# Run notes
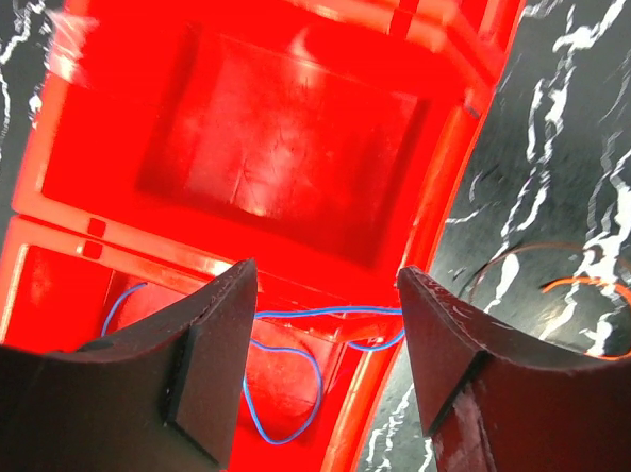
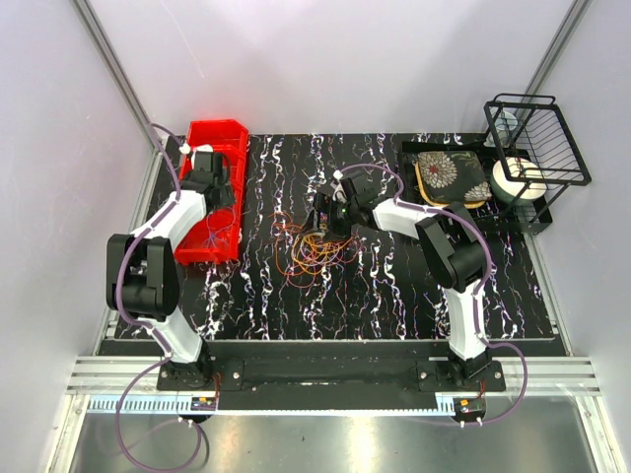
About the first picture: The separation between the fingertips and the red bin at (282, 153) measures 4 in.
